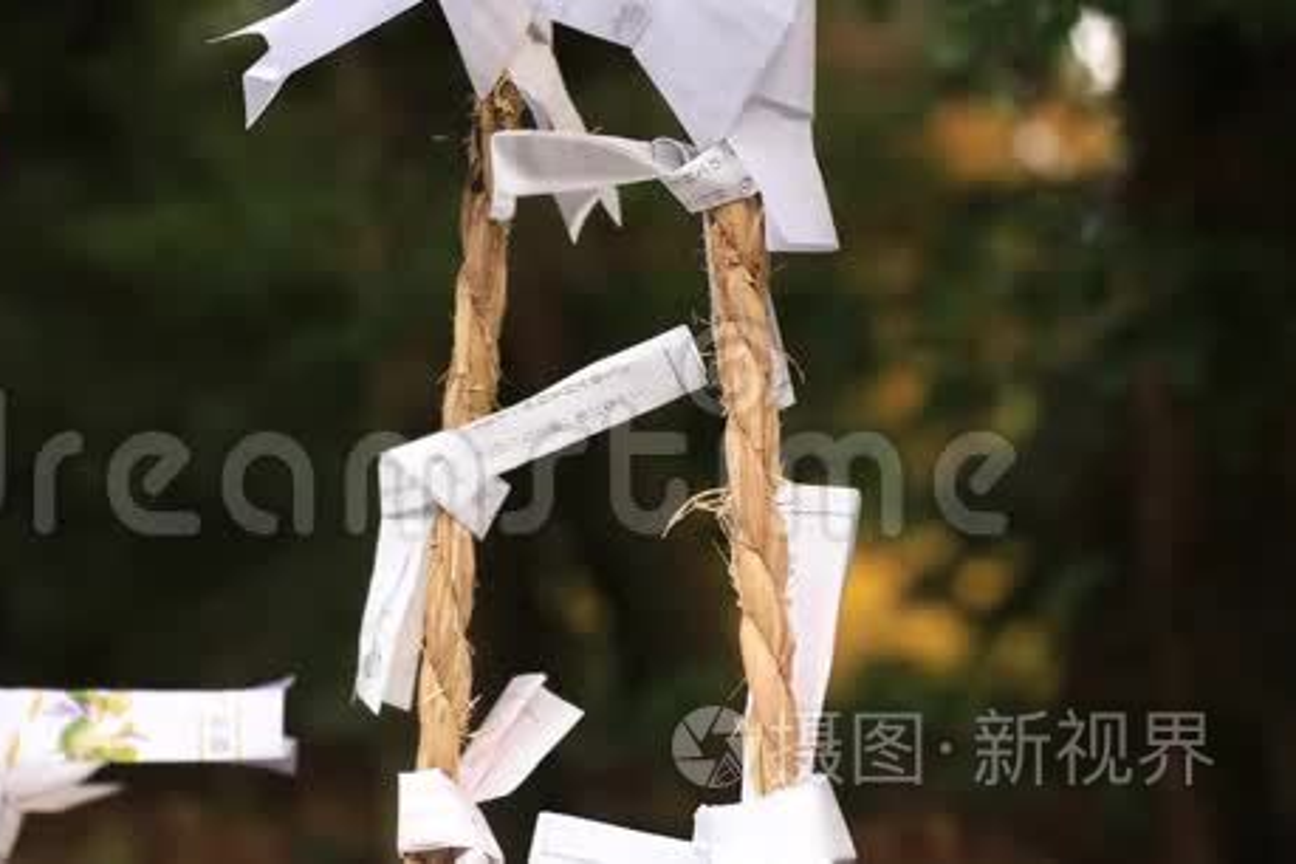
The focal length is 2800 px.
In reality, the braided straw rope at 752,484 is 0.01 m wide.
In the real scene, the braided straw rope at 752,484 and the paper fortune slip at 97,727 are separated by 0.18 m, point to point.
